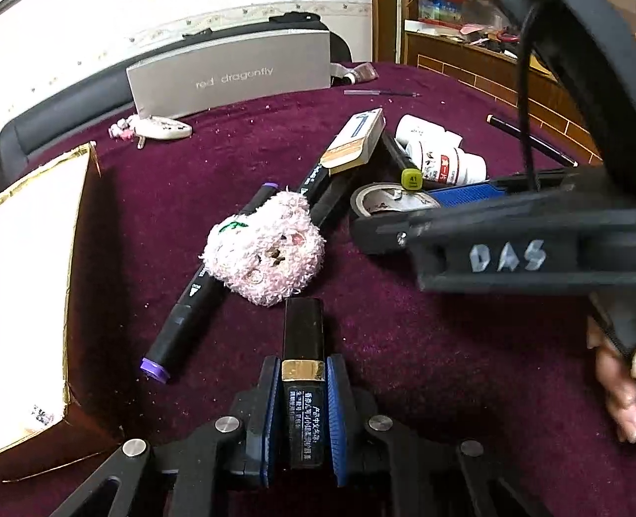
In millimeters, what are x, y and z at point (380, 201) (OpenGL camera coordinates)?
(38, 35, -182)

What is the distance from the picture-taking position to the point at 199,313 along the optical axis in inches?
5.17

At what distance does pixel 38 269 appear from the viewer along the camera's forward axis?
0.13 m

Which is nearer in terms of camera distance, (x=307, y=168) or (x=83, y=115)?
(x=307, y=168)

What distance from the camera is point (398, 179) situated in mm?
195

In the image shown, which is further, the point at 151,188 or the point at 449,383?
the point at 151,188

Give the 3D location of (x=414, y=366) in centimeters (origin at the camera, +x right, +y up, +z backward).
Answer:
(4.2, -4.6, -12.1)

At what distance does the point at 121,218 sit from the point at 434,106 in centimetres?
41.2

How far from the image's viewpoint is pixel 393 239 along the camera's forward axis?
13.1 centimetres

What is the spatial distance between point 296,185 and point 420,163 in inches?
3.57

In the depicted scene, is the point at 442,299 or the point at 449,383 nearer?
the point at 449,383

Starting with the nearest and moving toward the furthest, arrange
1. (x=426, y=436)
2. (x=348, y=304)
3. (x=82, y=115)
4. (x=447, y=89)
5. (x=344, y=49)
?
(x=426, y=436)
(x=348, y=304)
(x=447, y=89)
(x=82, y=115)
(x=344, y=49)

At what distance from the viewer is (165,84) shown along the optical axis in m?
0.32

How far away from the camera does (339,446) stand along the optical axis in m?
0.07

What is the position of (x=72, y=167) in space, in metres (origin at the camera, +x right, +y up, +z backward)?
(-0.263, 0.109, -0.240)

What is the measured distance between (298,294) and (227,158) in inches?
6.78

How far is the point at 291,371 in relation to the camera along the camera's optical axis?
104 millimetres

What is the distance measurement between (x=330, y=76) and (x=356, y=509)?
0.49m

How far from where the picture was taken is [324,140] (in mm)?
278

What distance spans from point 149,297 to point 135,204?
0.11 m

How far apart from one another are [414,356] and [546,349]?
7.9 centimetres

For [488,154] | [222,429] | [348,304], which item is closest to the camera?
[222,429]

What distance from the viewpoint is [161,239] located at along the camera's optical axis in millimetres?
185
